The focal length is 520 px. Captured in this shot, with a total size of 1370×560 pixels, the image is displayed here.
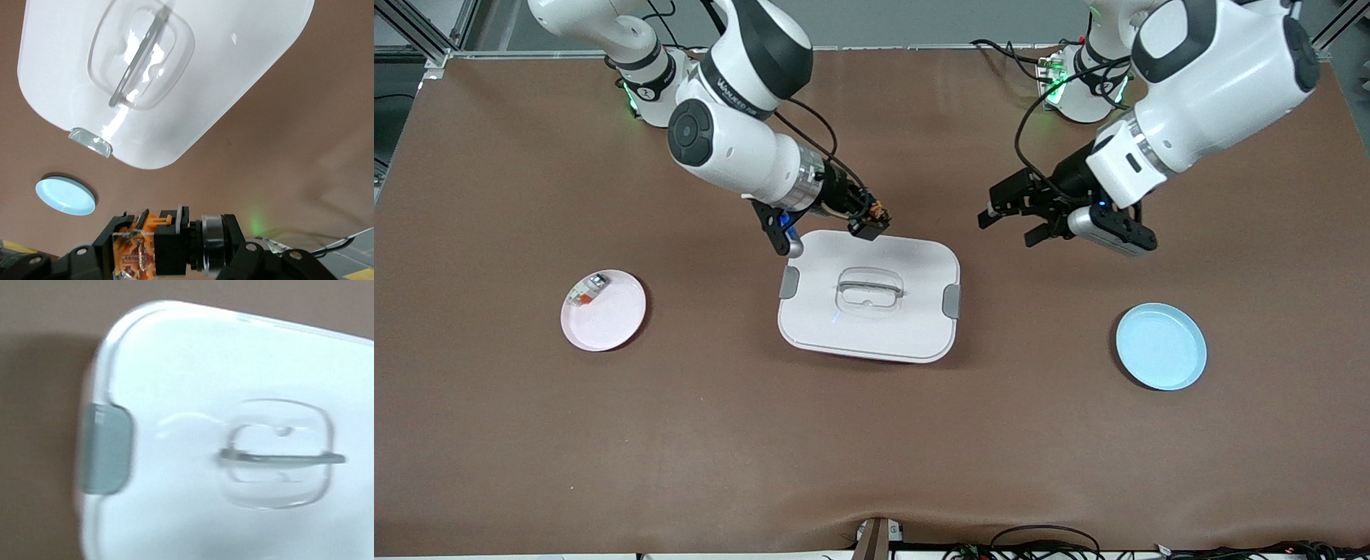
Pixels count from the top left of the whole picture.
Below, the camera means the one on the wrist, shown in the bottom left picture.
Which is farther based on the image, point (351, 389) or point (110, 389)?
point (351, 389)

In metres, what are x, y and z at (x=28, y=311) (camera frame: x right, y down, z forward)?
(-0.145, -0.102, 0.514)

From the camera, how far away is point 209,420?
0.427 meters

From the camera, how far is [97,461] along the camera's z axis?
389 mm

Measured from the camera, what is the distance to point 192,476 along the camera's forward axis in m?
0.423

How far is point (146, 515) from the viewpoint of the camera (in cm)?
40.9

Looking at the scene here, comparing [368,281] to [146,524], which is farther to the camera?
[368,281]

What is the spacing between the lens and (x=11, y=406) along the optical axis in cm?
51.2

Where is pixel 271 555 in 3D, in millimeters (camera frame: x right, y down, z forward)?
(75, 120, 458)

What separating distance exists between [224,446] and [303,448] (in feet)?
0.271

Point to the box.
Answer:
(181, 382)

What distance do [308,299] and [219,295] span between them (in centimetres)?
12.9

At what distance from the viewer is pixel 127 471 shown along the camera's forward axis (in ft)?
1.310

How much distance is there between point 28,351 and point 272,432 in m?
0.241

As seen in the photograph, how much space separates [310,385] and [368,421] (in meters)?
0.081

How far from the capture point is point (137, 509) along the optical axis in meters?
0.405

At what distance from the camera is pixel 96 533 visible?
1.298 feet

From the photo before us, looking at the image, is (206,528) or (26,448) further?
(26,448)
